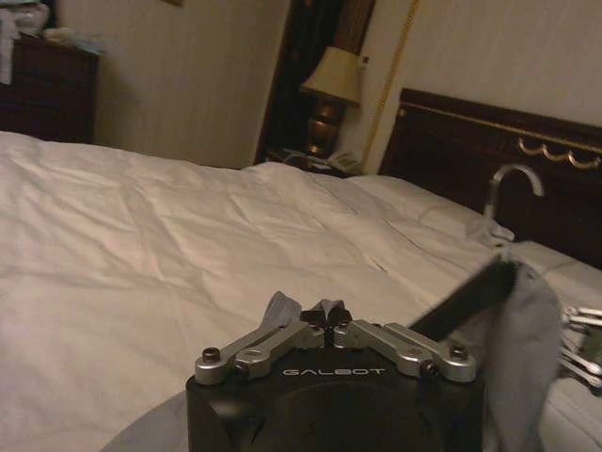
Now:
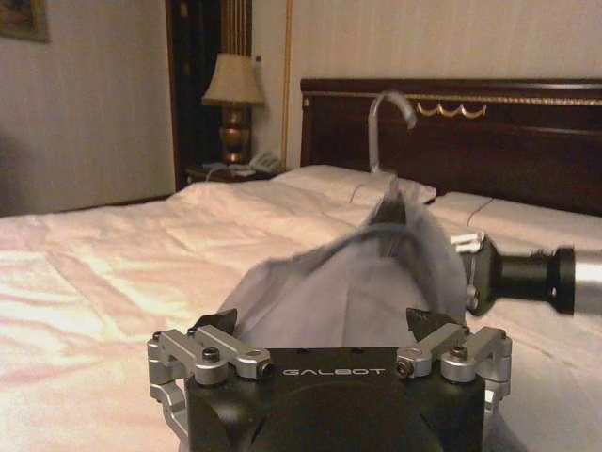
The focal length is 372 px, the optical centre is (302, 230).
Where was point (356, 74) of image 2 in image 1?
[461, 95]
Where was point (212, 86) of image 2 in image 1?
[313, 75]
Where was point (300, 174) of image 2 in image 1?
[375, 181]
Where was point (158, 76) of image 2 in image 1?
[267, 57]
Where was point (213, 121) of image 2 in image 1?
[306, 109]
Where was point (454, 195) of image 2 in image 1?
[533, 245]
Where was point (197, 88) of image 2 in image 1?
[299, 75]
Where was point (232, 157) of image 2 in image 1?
[313, 149]
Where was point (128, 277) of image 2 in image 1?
[182, 225]
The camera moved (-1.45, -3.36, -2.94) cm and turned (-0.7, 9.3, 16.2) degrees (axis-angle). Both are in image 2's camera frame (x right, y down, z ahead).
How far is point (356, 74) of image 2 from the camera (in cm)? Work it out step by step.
In image 1: (461, 95)
Lens distortion: small
Corrected for the turn = (461, 95) rotated by (0.7, -9.3, -16.2) degrees = (353, 67)
Parallax in y = 67 - 74 = -7 px, too small to triangulate
Estimated depth ≈ 219.7 cm
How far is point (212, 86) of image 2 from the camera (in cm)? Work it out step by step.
In image 1: (313, 75)
Lens distortion: small
Corrected for the turn = (313, 75) rotated by (0.7, -9.3, -16.2) degrees = (207, 79)
Parallax in y = 79 - 86 = -7 px, too small to triangulate
Estimated depth ≈ 253.6 cm
